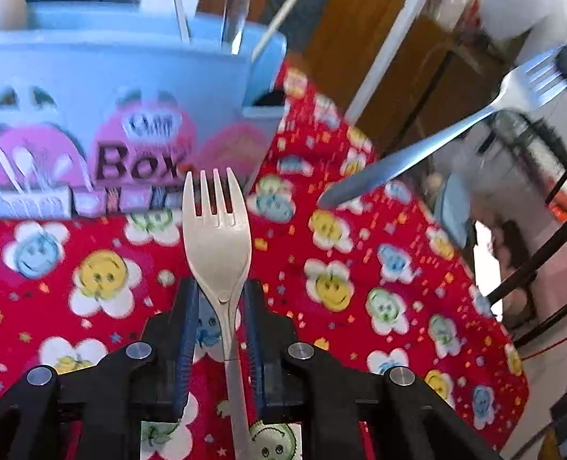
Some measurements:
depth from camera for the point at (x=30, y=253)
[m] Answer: Close to 0.136m.
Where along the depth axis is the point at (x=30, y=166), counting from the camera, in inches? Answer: I'd estimate 4.9in.
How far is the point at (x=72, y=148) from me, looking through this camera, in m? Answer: Around 0.132m.
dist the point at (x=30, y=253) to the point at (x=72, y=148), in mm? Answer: Roughly 63mm.
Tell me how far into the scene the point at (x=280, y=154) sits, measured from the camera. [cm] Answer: Roughly 30.2cm from the viewpoint.
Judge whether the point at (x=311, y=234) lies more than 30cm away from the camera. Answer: no
